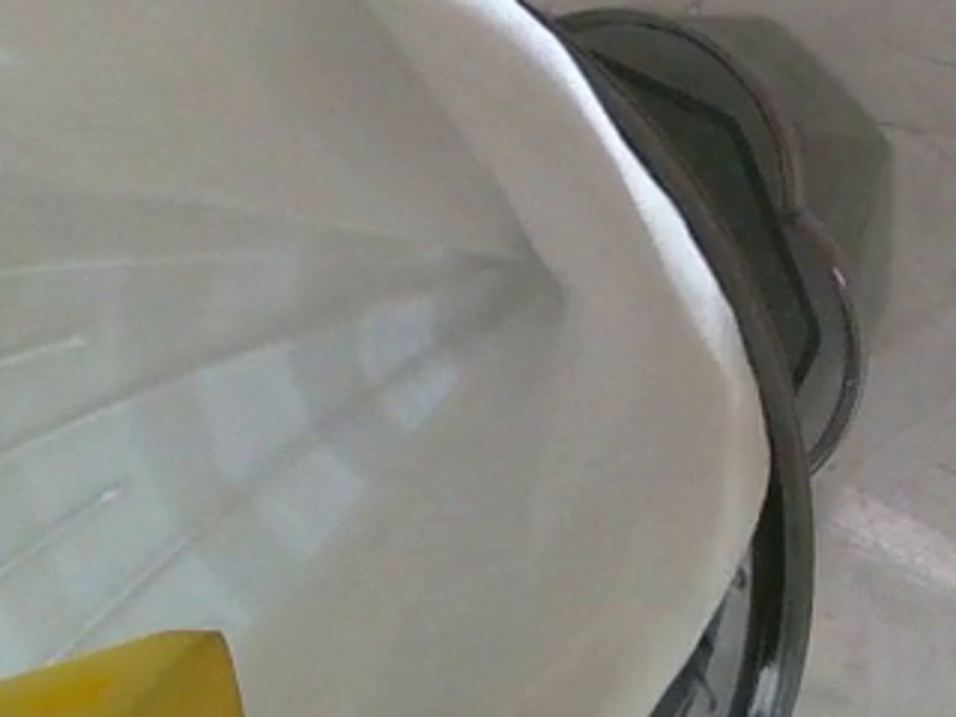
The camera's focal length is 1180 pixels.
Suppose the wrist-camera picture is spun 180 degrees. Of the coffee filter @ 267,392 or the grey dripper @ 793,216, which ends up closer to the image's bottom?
the grey dripper
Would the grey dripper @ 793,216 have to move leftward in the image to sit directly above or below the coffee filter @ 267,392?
yes
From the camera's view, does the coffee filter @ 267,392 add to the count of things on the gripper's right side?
no
